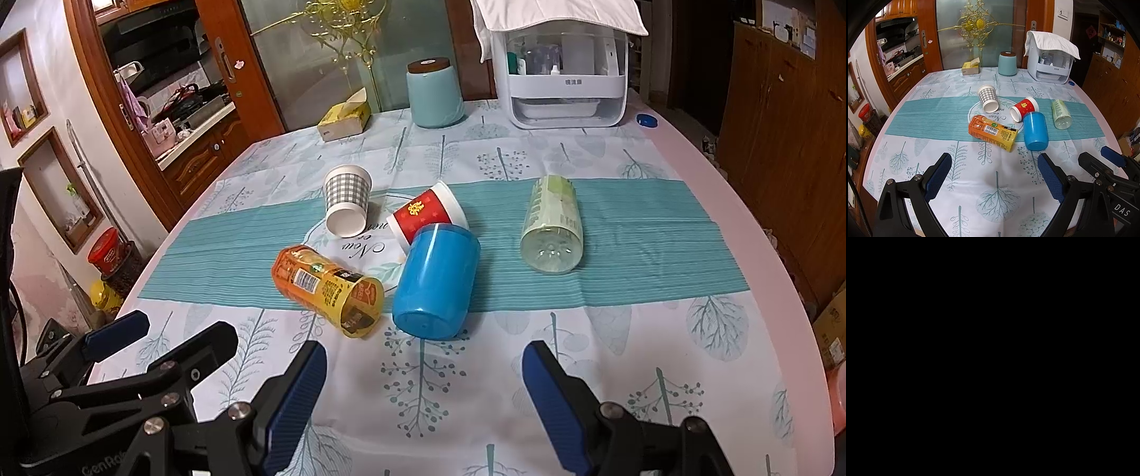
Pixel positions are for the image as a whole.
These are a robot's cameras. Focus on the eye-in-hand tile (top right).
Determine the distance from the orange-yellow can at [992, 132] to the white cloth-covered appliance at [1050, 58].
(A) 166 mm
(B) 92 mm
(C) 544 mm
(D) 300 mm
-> C
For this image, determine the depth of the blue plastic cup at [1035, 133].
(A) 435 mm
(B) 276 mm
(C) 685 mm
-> B
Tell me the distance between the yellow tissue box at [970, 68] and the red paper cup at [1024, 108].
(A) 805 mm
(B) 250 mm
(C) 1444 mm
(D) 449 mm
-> D
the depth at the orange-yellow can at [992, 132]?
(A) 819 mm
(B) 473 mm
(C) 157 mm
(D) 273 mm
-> D
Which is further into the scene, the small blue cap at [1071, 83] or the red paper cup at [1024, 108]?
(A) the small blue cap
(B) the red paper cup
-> A
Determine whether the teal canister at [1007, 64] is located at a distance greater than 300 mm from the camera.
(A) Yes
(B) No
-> A
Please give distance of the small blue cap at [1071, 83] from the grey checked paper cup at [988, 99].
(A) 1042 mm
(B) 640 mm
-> B
